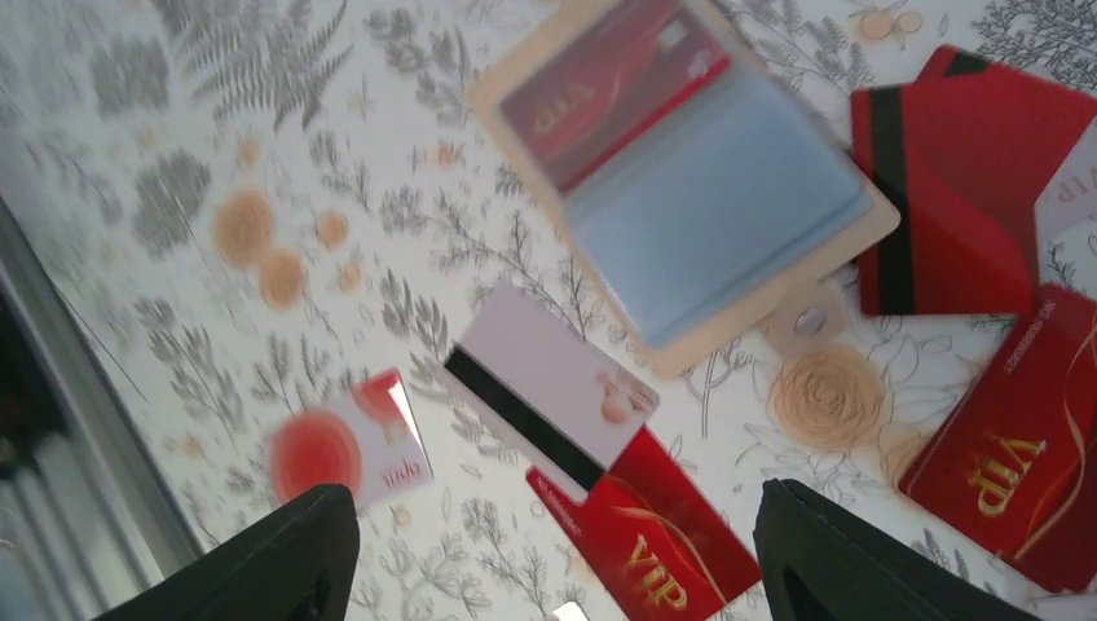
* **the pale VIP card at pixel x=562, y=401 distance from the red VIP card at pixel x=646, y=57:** 146 millimetres.
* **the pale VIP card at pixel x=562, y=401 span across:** 54 millimetres.
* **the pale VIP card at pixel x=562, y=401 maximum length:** 85 millimetres.
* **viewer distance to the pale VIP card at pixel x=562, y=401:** 232 millimetres.
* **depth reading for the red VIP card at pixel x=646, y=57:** 228 millimetres.
